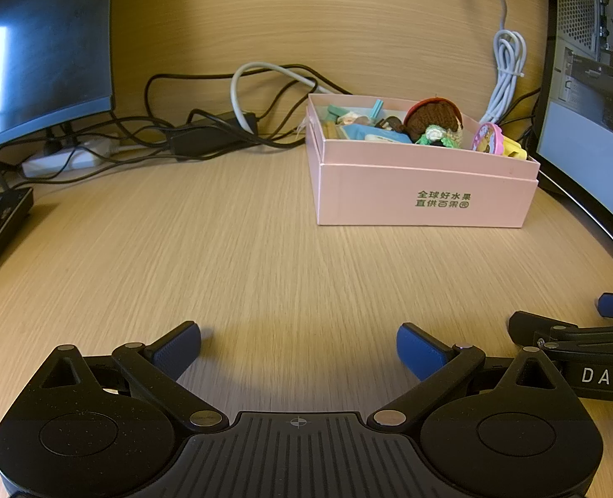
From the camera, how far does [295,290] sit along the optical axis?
0.598 ft

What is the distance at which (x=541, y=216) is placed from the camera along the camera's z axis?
26.6 centimetres

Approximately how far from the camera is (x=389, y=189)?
21.6 cm

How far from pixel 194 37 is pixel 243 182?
23.0 cm

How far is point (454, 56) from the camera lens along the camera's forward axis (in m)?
0.34

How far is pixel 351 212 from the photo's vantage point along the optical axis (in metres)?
0.23

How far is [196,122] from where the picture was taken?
347mm

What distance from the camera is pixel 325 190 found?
21.6 centimetres

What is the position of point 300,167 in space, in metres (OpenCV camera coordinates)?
(-0.006, -0.086, 0.322)

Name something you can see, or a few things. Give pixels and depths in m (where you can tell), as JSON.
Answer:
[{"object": "power strip", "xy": [86, 159], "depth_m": 0.339}, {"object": "pink cardboard box", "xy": [422, 196], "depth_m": 0.219}, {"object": "monitor", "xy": [34, 52]}, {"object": "brown crocheted toy", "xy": [434, 119], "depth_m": 0.271}, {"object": "wooden desk", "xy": [234, 248], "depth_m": 0.214}]

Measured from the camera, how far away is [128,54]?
1.047ft

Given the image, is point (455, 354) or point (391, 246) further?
point (391, 246)

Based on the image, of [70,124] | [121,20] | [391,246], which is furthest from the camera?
[70,124]

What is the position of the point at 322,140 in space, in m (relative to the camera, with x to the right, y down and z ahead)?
(0.011, -0.074, 0.205)

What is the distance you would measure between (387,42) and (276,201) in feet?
0.91

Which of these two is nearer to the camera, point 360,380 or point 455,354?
point 455,354

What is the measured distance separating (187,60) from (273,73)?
0.12 metres

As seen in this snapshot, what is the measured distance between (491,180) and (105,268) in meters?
0.30
